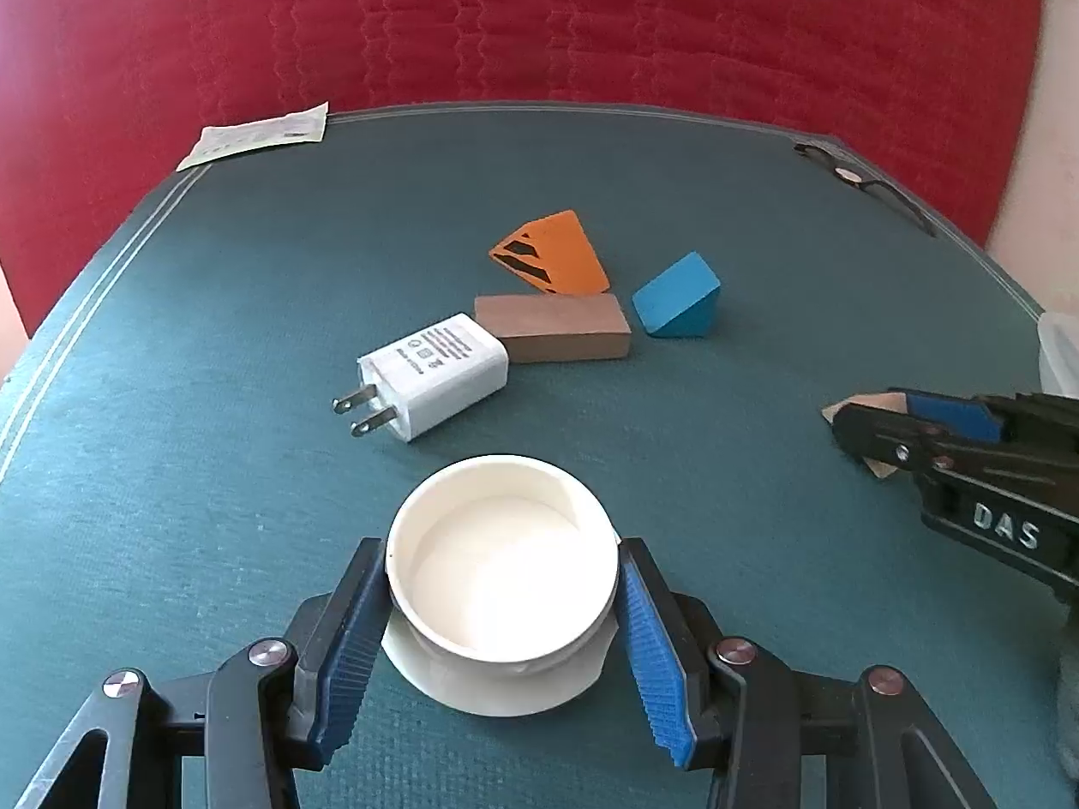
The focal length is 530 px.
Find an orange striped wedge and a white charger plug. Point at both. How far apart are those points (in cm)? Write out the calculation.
Orange striped wedge: at (554, 254), depth ≈ 23.0 cm
White charger plug: at (432, 372), depth ≈ 16.8 cm
Offset across the image ≈ 7.3 cm
Depth offset = 23.0 - 16.8 = 6.2 cm
Total distance = √(offset across the image² + depth offset²) = √(7.3² + 6.2²) = 9.6 cm
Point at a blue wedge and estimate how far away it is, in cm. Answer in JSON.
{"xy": [678, 295], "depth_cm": 21.6}
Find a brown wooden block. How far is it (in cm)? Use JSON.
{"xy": [556, 327], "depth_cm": 19.9}
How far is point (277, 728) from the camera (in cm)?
6.3
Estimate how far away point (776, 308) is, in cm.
24.1
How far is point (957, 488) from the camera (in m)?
0.097
